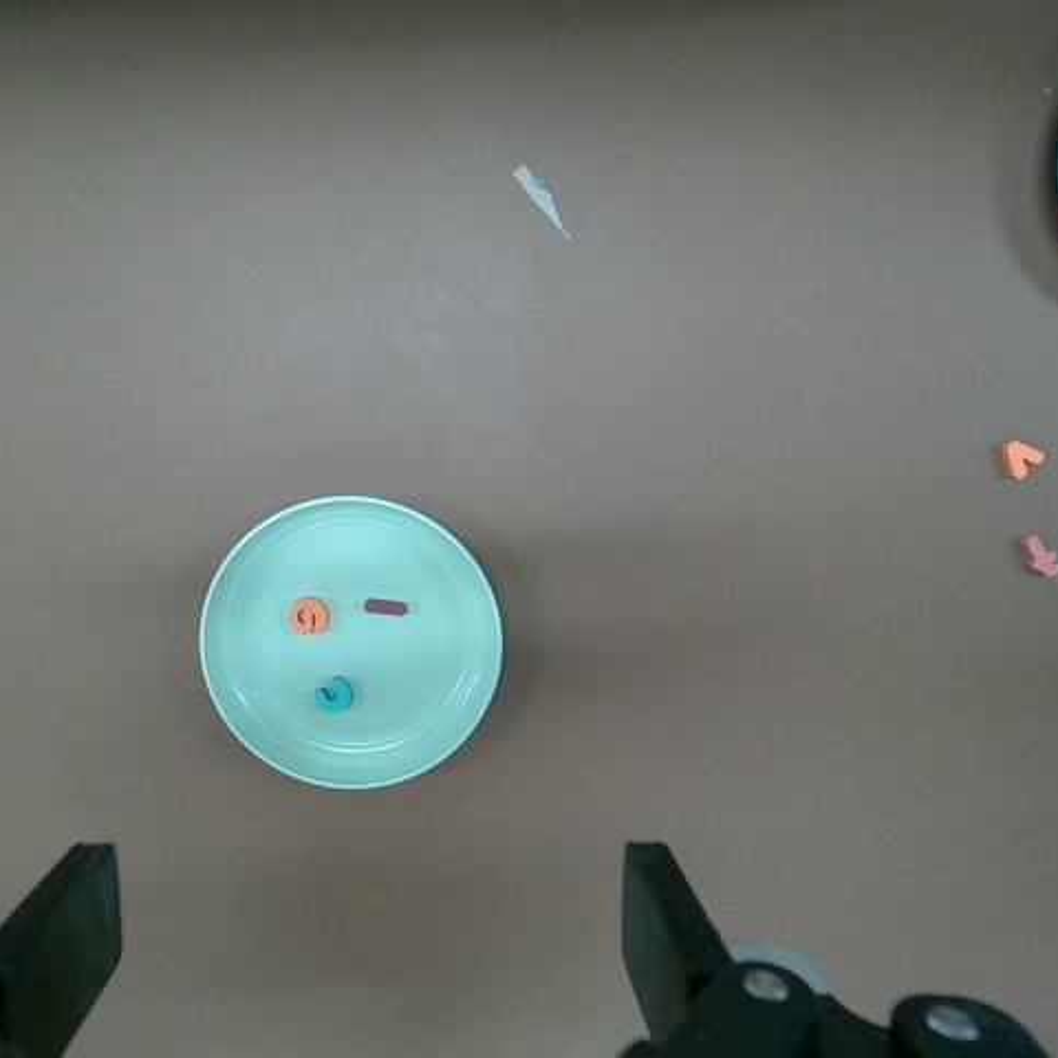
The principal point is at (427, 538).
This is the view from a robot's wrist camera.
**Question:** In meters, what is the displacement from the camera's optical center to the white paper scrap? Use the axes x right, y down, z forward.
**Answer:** (0.062, -0.230, 0.542)

